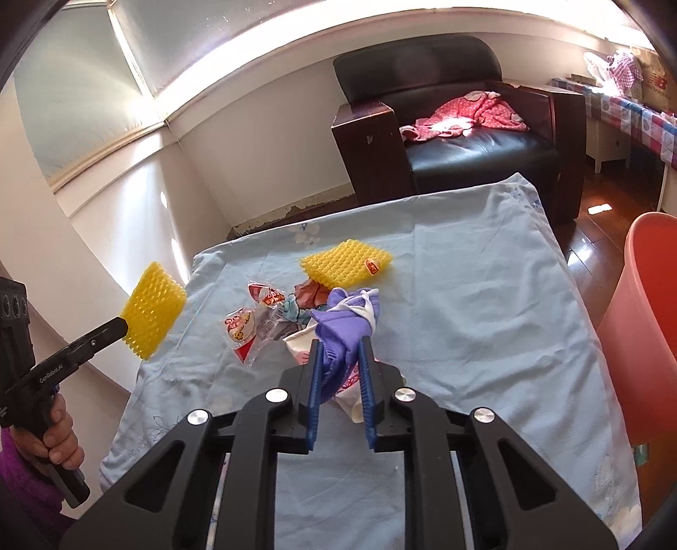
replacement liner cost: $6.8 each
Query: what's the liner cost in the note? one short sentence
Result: The replacement liner costs $6.8 each.
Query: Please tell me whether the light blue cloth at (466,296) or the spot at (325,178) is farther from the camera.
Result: spot at (325,178)
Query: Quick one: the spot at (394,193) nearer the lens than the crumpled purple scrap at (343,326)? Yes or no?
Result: no
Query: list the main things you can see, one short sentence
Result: There's a black armchair with a reddish cloth, a light blue sheet, crumpled wrappers, a purple scrap, two yellow foam nets, a pink bin and two grippers.
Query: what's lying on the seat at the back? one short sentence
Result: A pinkish-red patterned cloth is lying on the black armchair.
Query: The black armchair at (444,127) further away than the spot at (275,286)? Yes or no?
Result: yes
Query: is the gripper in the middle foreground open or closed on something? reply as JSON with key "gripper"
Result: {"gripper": "closed"}
